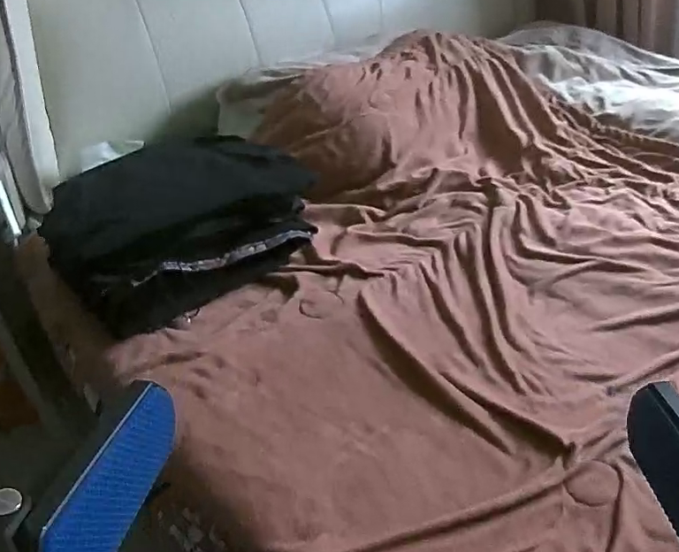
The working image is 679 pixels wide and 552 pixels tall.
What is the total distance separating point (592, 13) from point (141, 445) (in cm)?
178.1

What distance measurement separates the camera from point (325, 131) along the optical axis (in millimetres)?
800

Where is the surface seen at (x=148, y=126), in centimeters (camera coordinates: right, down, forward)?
(-35.2, -26.5, 96.3)

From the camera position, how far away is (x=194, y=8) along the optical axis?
95.4cm

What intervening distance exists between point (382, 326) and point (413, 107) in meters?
0.470

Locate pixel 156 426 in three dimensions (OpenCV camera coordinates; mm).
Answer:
(-38, 31, 110)

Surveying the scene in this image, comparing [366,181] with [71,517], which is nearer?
[71,517]

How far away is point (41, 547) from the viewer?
2.78 inches

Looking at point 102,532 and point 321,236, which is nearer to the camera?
point 102,532

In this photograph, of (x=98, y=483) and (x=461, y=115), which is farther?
(x=461, y=115)

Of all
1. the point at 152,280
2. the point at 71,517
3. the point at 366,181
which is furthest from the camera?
the point at 366,181

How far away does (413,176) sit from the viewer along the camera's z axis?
2.570ft

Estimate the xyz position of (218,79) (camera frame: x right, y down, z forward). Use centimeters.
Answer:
(-23.4, -36.7, 101.1)

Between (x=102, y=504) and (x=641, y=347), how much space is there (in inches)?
21.00

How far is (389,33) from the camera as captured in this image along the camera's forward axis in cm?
126.1

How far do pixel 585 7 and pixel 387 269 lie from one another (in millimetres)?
1352

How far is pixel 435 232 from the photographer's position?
0.689m

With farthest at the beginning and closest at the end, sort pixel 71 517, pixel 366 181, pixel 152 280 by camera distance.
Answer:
pixel 366 181 → pixel 152 280 → pixel 71 517

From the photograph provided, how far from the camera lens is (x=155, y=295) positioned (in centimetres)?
53.4

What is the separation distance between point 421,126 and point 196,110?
42.7cm

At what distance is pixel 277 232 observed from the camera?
613 mm

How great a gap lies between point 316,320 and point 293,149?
0.345m

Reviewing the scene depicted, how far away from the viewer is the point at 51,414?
0.884m
